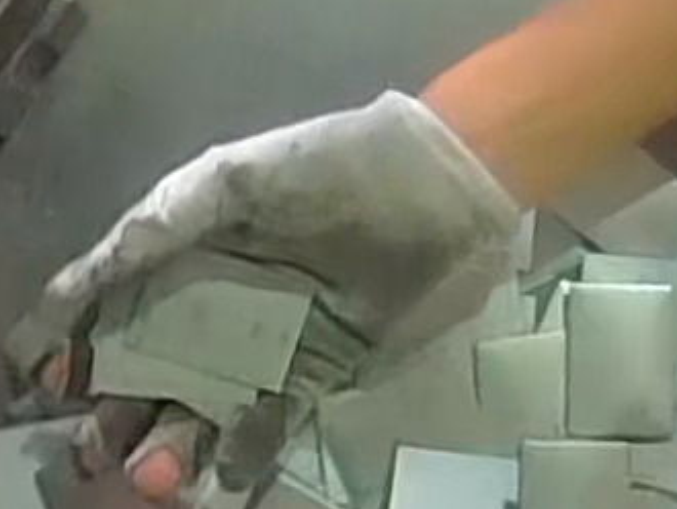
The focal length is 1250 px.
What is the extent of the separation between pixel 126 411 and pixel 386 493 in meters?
0.08

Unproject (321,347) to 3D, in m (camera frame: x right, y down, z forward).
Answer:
(-0.005, 0.028, 0.388)

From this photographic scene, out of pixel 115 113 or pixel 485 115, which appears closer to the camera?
pixel 485 115

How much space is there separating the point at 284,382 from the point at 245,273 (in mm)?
35

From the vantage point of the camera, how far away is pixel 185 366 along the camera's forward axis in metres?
0.38

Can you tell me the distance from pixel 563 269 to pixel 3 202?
189 millimetres

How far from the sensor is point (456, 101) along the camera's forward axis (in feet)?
1.17

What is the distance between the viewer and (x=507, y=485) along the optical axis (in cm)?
39.0

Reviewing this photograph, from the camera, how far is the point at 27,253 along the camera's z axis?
17.41 inches

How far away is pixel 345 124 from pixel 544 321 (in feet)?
0.33

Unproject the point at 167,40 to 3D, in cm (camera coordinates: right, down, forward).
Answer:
(-5.9, -7.5, 44.5)

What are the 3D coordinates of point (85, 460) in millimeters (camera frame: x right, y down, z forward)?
(-71, 59, 377)

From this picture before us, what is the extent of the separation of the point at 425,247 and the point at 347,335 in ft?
0.14

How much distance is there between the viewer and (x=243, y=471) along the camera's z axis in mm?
370

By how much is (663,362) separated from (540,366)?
0.04 metres

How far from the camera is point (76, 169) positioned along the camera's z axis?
44.2cm

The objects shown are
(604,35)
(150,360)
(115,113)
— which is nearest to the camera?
(604,35)

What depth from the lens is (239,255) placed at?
38.7 cm

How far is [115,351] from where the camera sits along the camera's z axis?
383 mm

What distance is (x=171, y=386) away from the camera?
1.260ft

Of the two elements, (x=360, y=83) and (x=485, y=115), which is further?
(x=360, y=83)

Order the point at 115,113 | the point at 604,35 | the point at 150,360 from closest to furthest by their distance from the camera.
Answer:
1. the point at 604,35
2. the point at 150,360
3. the point at 115,113
